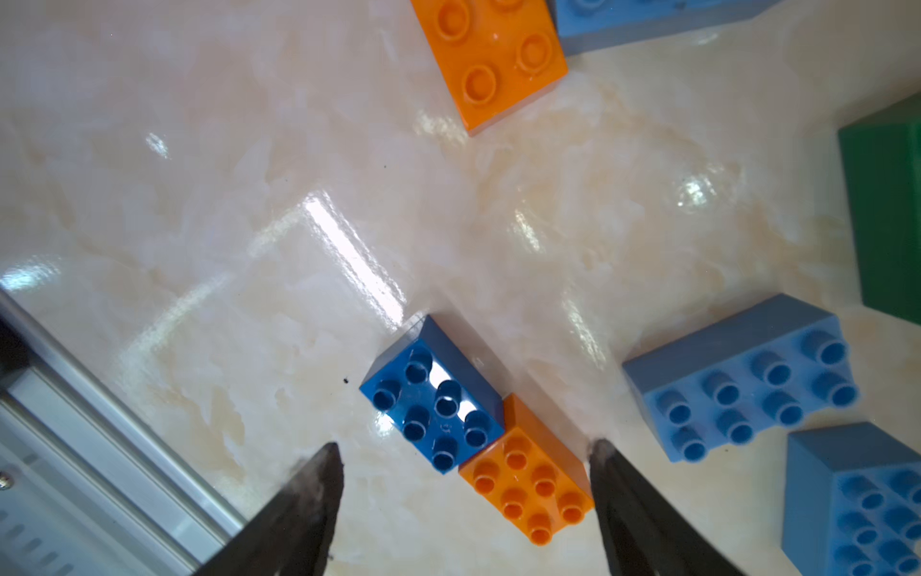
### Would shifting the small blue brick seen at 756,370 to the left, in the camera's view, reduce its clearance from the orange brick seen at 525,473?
yes

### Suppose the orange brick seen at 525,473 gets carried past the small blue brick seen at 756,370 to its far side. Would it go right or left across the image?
right

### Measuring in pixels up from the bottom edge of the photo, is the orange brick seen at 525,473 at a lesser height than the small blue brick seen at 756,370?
yes

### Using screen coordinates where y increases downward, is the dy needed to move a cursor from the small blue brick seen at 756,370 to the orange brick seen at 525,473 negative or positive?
positive

